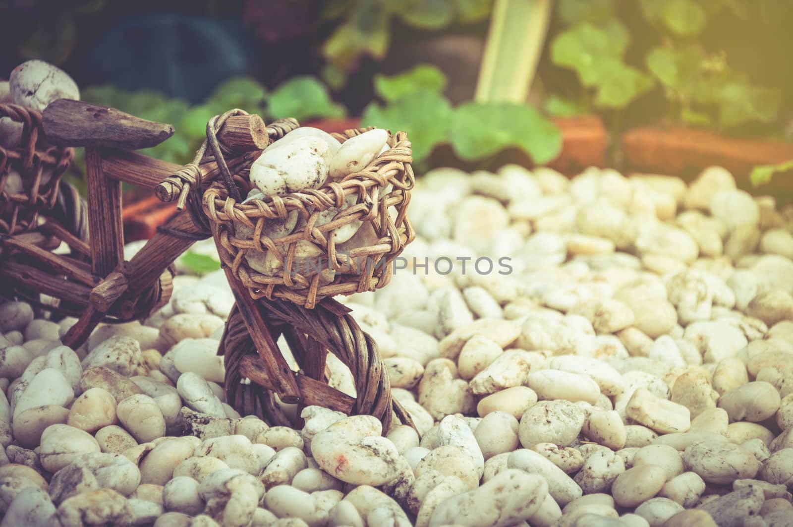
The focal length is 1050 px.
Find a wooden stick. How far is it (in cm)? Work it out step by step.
Position in the image: (265, 342)
Edges: (216, 237), (293, 402)
Span in the image = √((293 - 216)² + (402 - 237)²) = 182 px
Actual span ≈ 9.5 cm
Depth = focal length · actual span / span in the image = 1050 · 9.5 / 182 = 54.8 cm
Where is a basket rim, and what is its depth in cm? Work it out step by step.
Position in the image: (327, 187)
Edges: (204, 205), (411, 159)
Span in the image = √((411 - 204)² + (205 - 159)²) = 212 px
Actual span ≈ 9.9 cm
Depth = focal length · actual span / span in the image = 1050 · 9.9 / 212 = 49.0 cm
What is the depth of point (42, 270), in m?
0.624
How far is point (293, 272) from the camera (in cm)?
49.9
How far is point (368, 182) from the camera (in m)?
0.493
